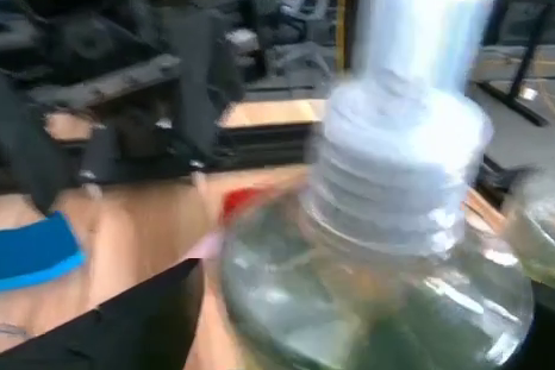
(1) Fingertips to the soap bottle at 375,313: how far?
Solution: 3.7 cm, roughly.
